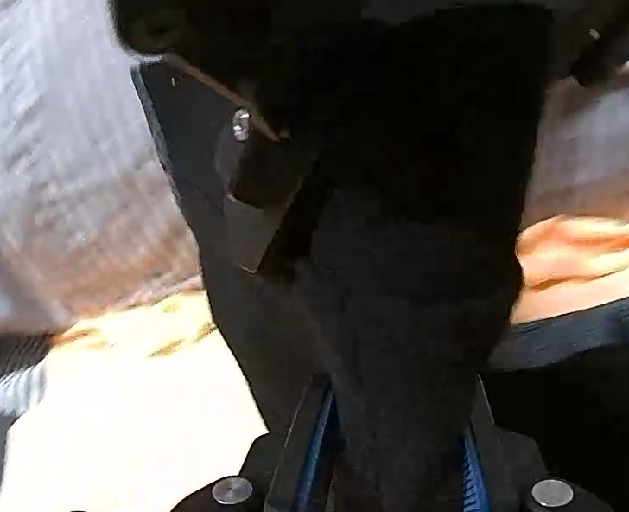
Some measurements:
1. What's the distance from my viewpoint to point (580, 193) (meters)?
approx. 0.299 meters
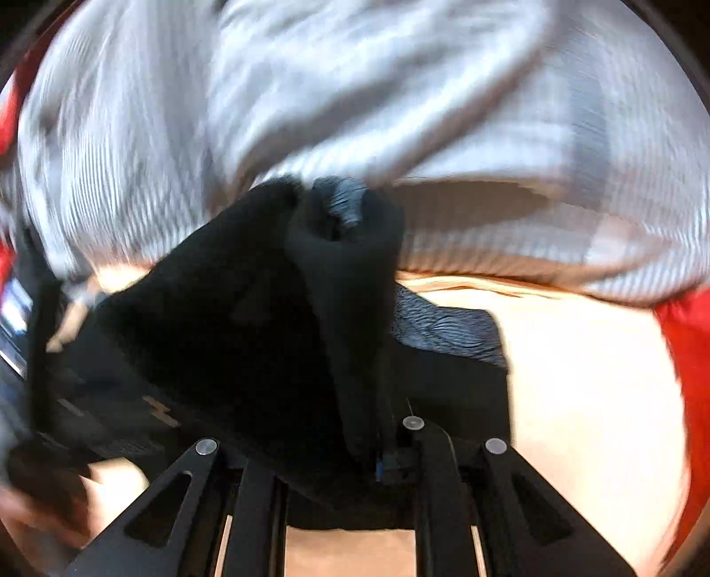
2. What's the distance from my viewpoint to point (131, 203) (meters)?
approx. 0.230 meters
